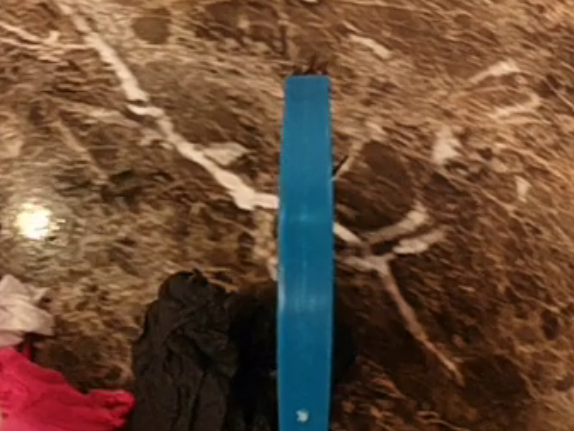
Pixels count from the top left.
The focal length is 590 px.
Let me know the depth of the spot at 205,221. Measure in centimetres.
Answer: That's 18.3 cm.
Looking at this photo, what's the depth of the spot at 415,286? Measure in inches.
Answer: About 7.1 in.
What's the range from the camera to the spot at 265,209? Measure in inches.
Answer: That's 7.3 in.
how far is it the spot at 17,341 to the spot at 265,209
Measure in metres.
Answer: About 0.087 m apart.
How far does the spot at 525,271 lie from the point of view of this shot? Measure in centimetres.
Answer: That's 18.3 cm.
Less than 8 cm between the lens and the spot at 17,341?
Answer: No
